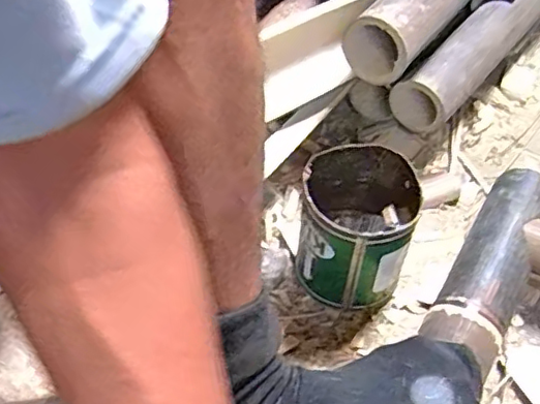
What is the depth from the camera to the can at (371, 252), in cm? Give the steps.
Opposite edges: (358, 143), (358, 309)
Physical span across the view ≈ 14.8 cm
Apparent span = 309 - 143 = 166 px
Focal length ≈ 640 px
Depth = focal length × physical span / apparent span = 640 × 14.8 / 166 = 57.1 cm
